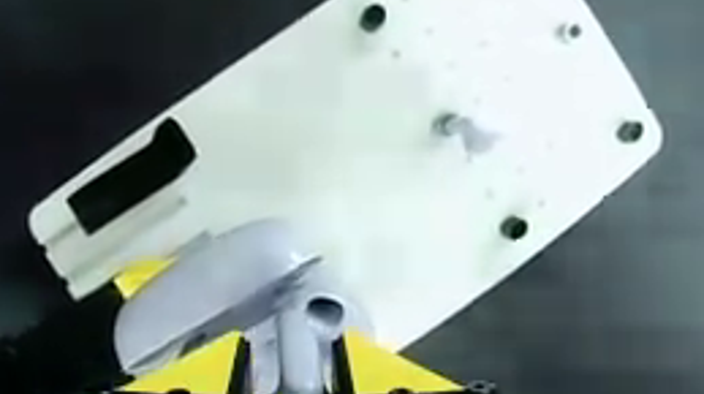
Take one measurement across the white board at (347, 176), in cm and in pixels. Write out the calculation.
Real span ≈ 15.8 cm
Opposite edges: (259, 46), (444, 318)
Span in pixels = √((444 − 259)² + (318 − 46)²) = 329 px
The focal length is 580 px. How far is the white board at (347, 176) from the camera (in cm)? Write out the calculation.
Depth = focal length × real span ÷ span in pixels = 580 × 15.8 ÷ 329 = 27.9 cm
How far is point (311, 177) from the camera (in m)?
0.267
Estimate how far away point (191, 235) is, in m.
0.267
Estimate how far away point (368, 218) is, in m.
0.266
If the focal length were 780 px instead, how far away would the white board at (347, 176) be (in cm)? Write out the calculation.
Depth = focal length × real span ÷ span in pixels = 780 × 15.8 ÷ 329 = 37.5 cm
